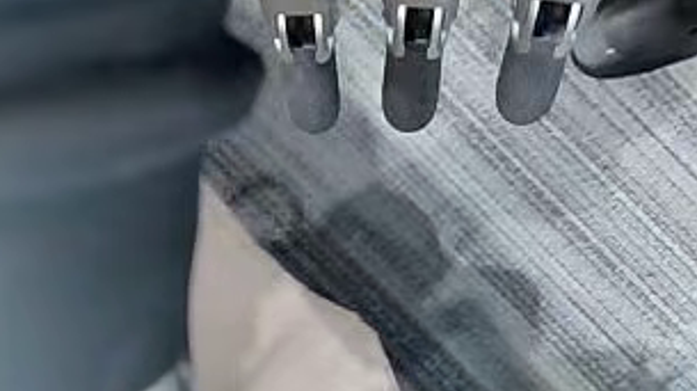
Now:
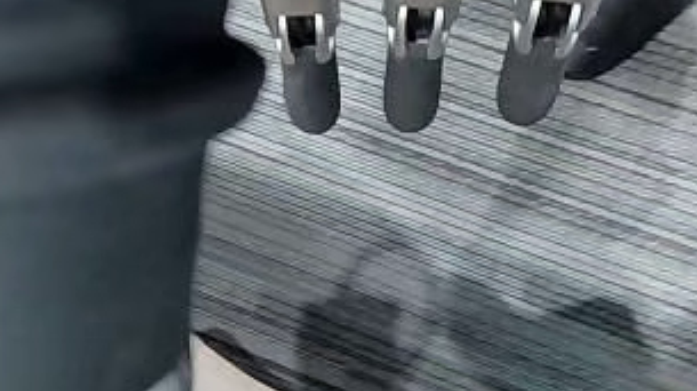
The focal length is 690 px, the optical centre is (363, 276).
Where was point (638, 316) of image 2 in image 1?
[543, 301]
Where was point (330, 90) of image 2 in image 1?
on the gripper
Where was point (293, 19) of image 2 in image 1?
on the gripper
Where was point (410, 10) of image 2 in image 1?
on the gripper
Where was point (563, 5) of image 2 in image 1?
on the gripper
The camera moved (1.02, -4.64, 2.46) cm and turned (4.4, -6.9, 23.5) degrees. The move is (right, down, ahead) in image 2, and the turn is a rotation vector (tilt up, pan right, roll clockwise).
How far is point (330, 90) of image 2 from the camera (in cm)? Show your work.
In image 1: it moves with the camera, so can't triangulate
Depth: about 17.1 cm
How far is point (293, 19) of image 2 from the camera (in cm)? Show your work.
In image 1: it moves with the camera, so can't triangulate
Depth: about 14.8 cm
